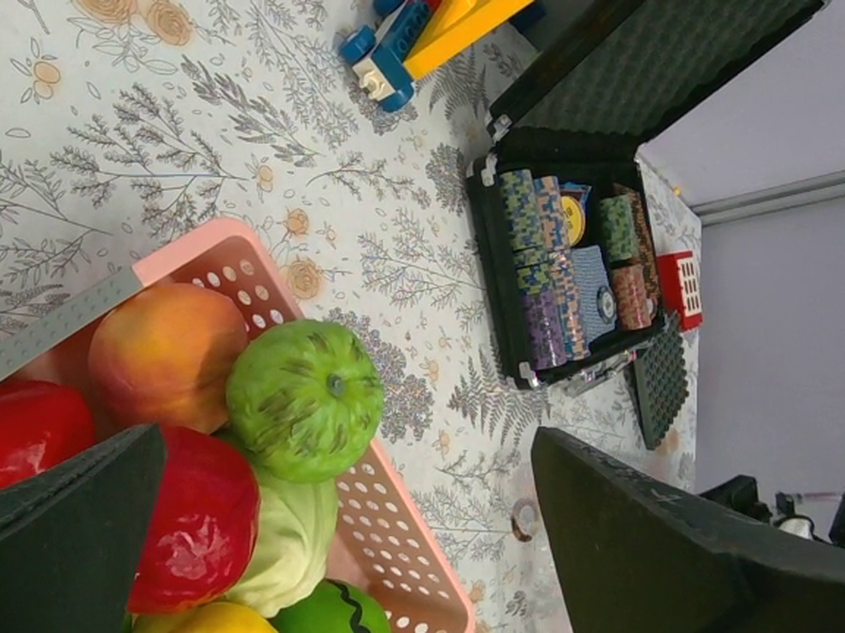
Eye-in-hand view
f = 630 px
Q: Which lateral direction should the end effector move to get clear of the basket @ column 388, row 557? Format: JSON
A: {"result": "left"}
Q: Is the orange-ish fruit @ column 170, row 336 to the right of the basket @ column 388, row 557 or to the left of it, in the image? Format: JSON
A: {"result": "left"}
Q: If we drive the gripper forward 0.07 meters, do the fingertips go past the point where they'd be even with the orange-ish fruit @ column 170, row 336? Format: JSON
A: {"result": false}
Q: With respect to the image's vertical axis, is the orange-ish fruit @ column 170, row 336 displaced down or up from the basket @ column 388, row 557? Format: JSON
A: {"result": "up"}
